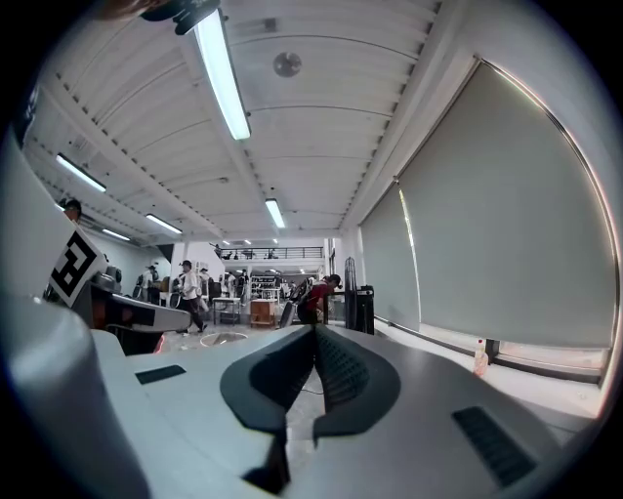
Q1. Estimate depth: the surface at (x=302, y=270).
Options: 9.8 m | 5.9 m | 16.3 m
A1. 5.9 m

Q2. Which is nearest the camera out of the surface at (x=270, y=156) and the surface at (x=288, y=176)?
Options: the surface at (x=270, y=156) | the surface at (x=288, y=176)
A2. the surface at (x=270, y=156)

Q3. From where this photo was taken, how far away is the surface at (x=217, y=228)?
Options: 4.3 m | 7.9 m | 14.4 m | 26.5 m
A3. 4.3 m

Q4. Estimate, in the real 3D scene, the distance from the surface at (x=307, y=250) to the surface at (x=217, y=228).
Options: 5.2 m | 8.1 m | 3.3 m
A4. 3.3 m

